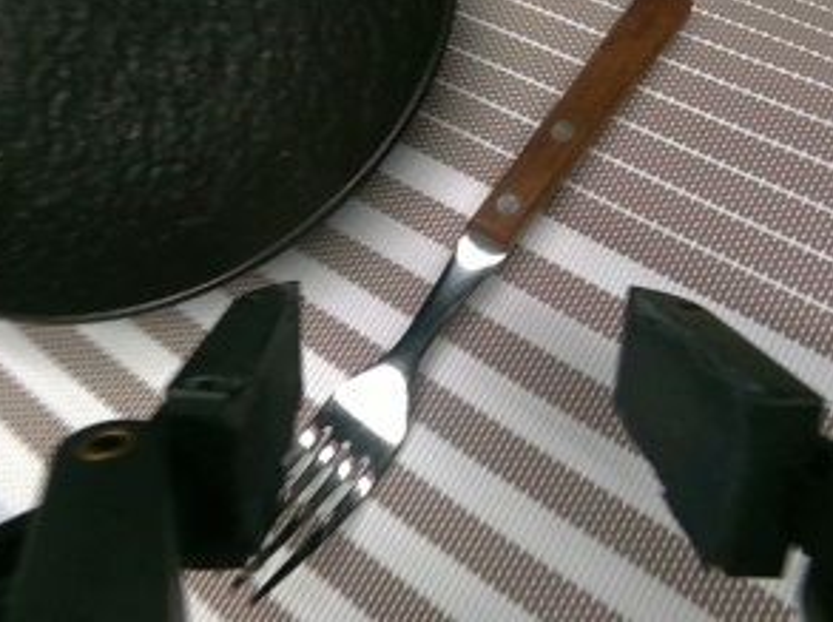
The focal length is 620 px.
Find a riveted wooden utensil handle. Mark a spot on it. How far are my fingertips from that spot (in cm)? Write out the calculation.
Where the fingertips would meet: at (448, 317), depth: about 11.2 cm
Riveted wooden utensil handle: at (655, 18), depth: about 18.2 cm
Ahead = object depth - fingertip depth = 18.2 - 11.2 = 7.0 cm
Right of the fingertips: about 6.7 cm
Down from the fingertips: about -8.4 cm
Distance = sqrt(ahead^2 + right^2 + down^2) = sqrt(7.0^2 + 6.7^2 + (-8.4)^2) = 12.8 cm
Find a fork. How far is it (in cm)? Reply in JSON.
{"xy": [348, 441], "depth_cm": 16.5}
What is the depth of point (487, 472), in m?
0.157
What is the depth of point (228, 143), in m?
0.190
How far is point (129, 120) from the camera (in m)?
0.202
